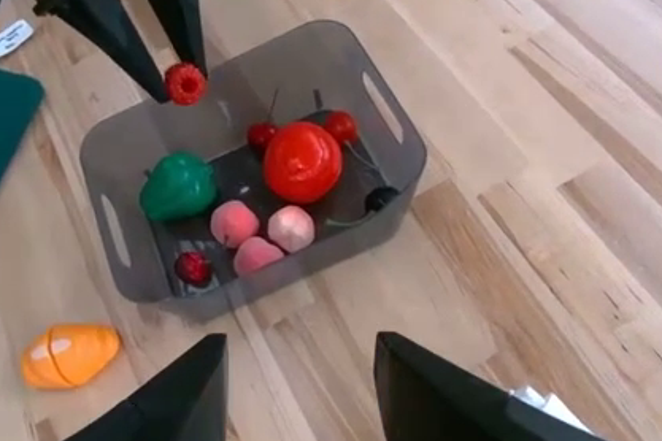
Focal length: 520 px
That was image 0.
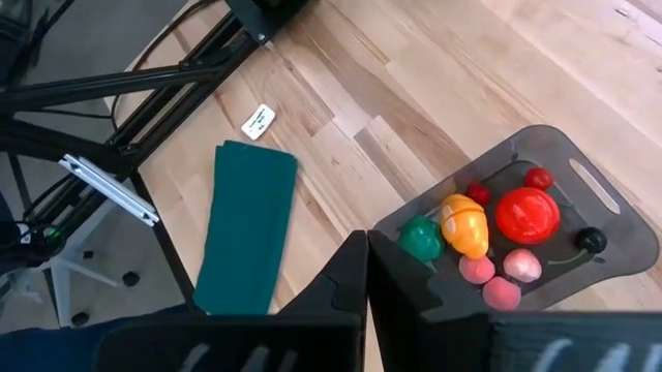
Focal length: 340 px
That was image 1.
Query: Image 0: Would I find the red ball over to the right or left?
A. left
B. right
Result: A
